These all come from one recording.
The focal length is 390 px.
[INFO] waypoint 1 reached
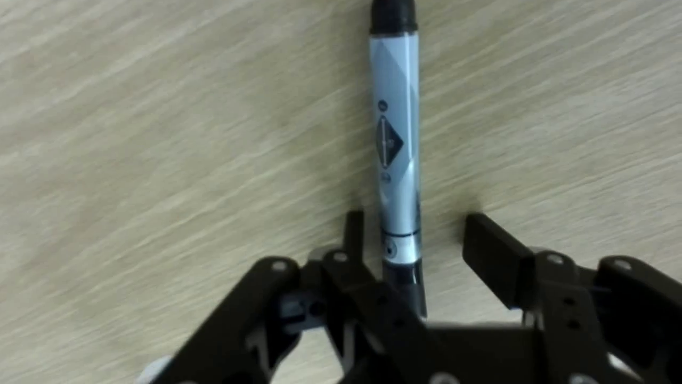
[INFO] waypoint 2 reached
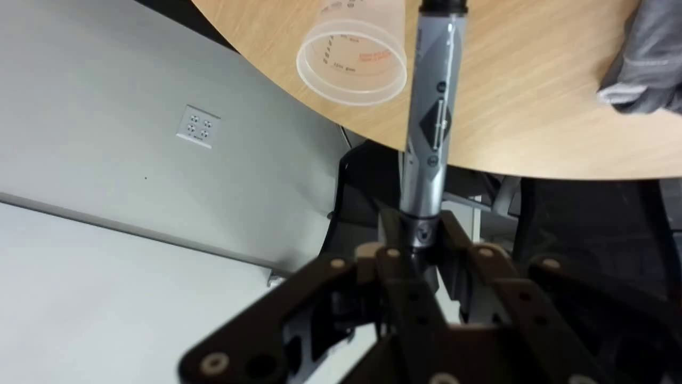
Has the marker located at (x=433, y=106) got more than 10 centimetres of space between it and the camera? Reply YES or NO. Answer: YES
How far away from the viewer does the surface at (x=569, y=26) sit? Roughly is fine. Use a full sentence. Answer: The range from the camera to the surface at (x=569, y=26) is 38 centimetres.
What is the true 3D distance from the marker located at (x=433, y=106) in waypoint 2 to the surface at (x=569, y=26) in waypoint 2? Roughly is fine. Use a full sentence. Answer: The segment joining the marker located at (x=433, y=106) in waypoint 2 and the surface at (x=569, y=26) in waypoint 2 has a length of 34 centimetres.
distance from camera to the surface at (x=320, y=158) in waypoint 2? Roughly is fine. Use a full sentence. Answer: Judging by eye, the surface at (x=320, y=158) in waypoint 2 is 153 centimetres from the camera.
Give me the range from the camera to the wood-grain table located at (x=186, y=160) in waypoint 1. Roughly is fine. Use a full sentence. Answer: The camera is separated from the wood-grain table located at (x=186, y=160) in waypoint 1 by 16 centimetres.
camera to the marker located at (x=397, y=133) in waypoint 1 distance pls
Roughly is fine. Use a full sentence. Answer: The marker located at (x=397, y=133) in waypoint 1 is at a depth of 13 centimetres.
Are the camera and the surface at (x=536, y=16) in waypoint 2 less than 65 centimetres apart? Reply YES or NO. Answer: YES
